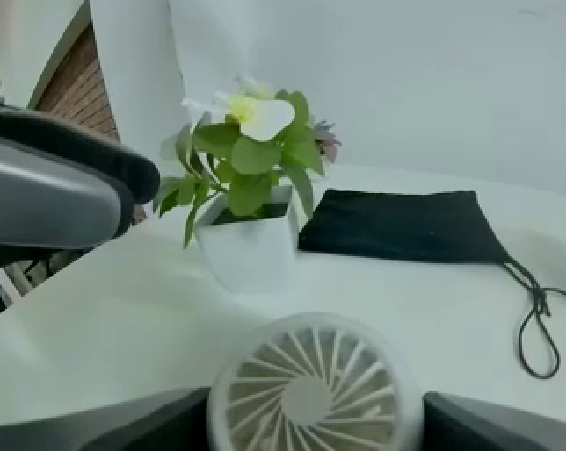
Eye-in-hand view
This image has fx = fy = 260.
Determine whether the small white fan @ (313, 418) is positioned at a distance of less than 2 cm from the camera. (yes/no) No
how far point (320, 358) from the small white fan @ (313, 418) 1.7 cm
Give me the depth of point (320, 358). 7.0 cm
How much distance separates the camera from point (359, 65)? 47.9 cm
Tell me how far into the scene point (514, 102) sits, measured from the camera. 33.8 cm
